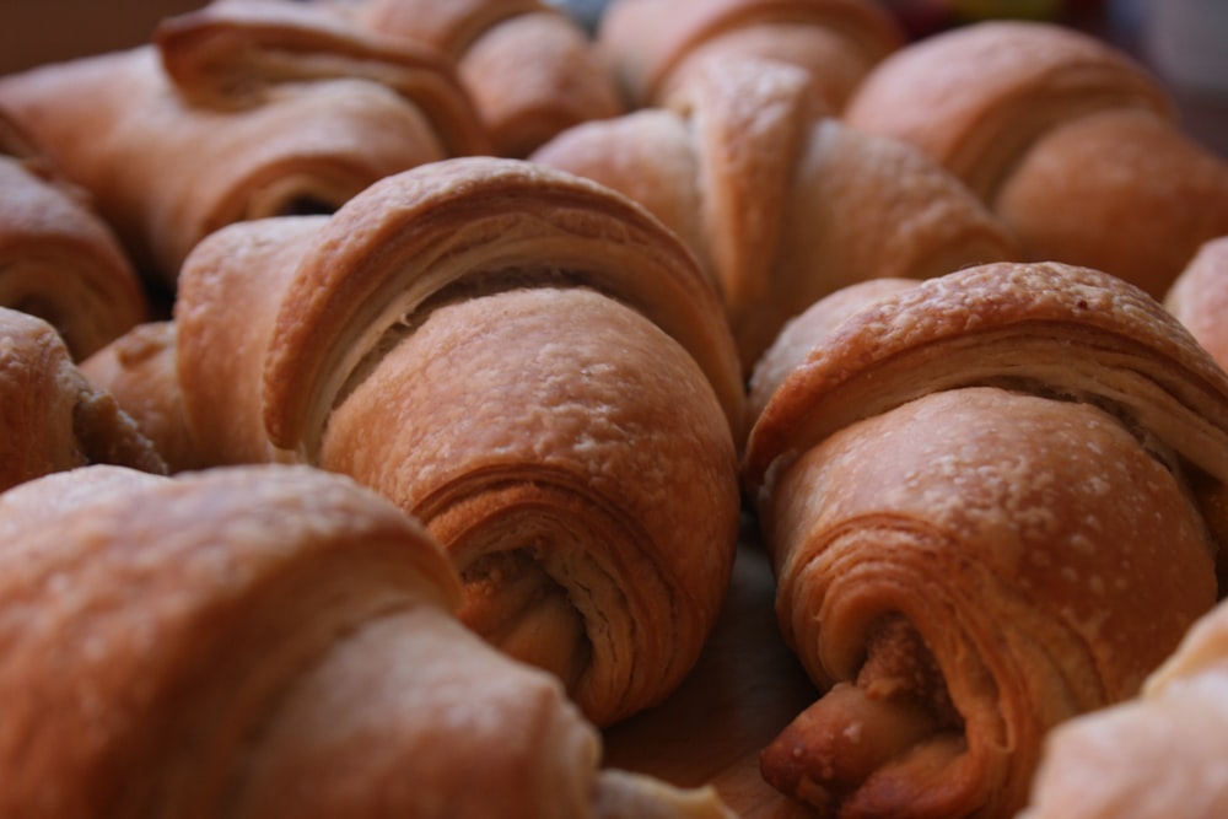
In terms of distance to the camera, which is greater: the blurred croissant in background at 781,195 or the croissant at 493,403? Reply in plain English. Of the two, the blurred croissant in background at 781,195 and the croissant at 493,403, the farther is the blurred croissant in background.
